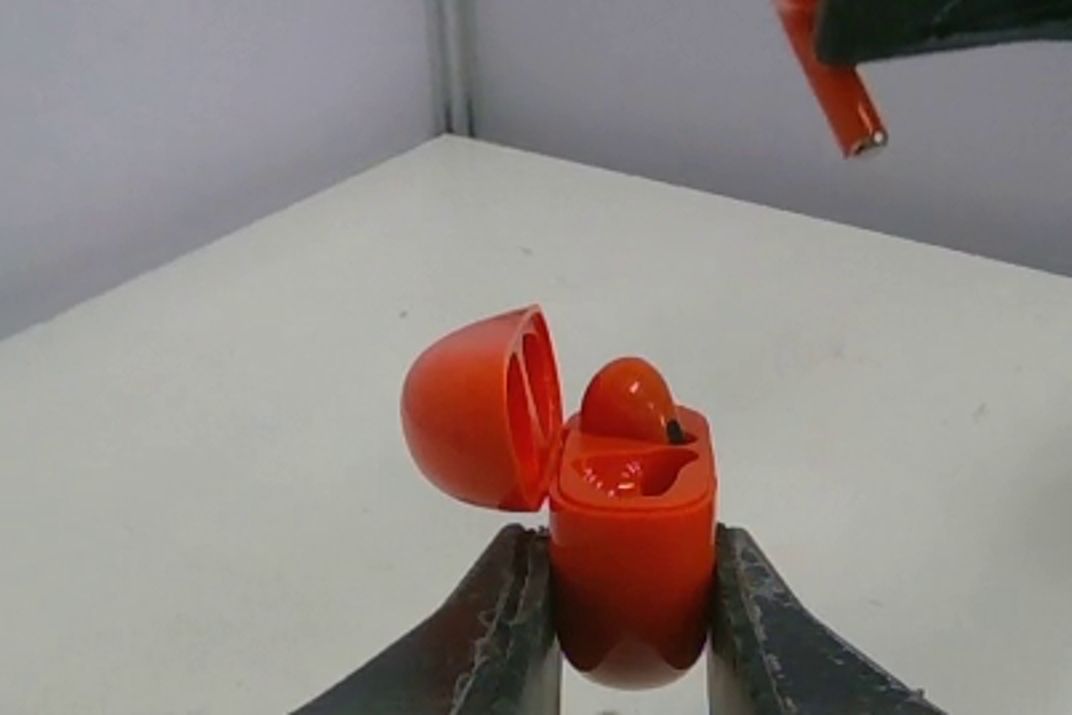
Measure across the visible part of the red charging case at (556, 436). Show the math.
Physical size ~ 4.7 cm
Edges: (471, 326), (705, 627)
Size in the image = sqrt((705 - 471)**2 + (627 - 326)**2) = 381 px
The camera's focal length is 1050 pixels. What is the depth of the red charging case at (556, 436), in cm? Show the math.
Distance = focal length * physical size / size in the image = 1050 * 4.7 / 381 = 13.0 cm
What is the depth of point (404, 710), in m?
0.082
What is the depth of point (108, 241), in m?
0.699
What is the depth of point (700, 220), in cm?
78.8
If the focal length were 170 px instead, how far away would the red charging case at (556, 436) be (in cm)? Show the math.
Distance = focal length * physical size / size in the image = 170 * 4.7 / 381 = 2.1 cm
